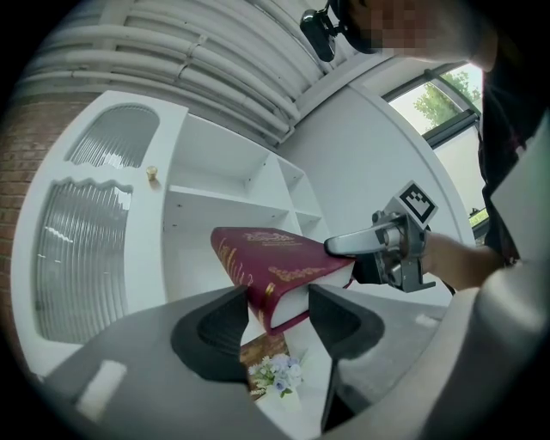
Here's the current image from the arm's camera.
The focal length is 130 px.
Input: Find the depth of point 244,134. Reply in plain English.
Output: It's 110.8 centimeters away.
Input: Please tell me whether the book at 272,269 or point 392,182 is farther from the camera. Reply in plain English.
Output: I think point 392,182.
Input: Distance of point 187,206 from the lens? Reply in plain English.
Output: 27.3 centimeters or so.
Input: depth of point 156,248
Reply in plain English.
Output: I'd say 14.6 centimeters.
Input: Compute the depth of point 351,235 in camera coordinates. Reply in plain English.
Output: Looks like 15.2 centimeters.
